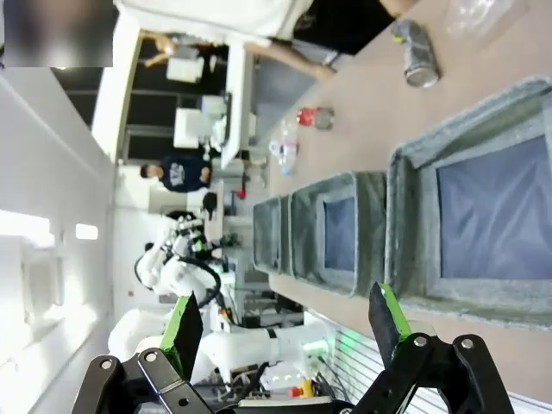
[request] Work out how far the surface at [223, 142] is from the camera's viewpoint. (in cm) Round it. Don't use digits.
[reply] Two hundred eighteen centimetres.
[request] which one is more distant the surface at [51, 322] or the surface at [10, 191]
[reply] The surface at [51, 322].
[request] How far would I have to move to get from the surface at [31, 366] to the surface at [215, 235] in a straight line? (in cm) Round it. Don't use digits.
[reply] Two hundred one centimetres.
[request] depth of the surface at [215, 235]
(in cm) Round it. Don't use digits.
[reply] Two hundred forty-seven centimetres.
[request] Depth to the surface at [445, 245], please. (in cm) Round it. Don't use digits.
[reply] Forty centimetres.
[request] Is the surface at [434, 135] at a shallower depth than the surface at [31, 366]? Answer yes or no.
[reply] Yes.
